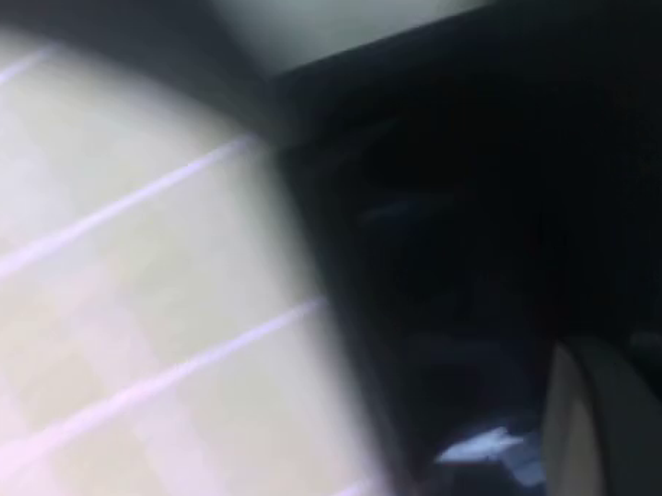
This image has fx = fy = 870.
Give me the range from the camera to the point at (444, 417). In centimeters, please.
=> I'd estimate 21.9 cm.
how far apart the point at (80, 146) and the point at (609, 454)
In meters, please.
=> Estimated: 0.179 m.
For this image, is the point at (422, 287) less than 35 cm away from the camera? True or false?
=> True
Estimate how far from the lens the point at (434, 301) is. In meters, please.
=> Close to 0.221 m.
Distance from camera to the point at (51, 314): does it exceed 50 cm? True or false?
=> False
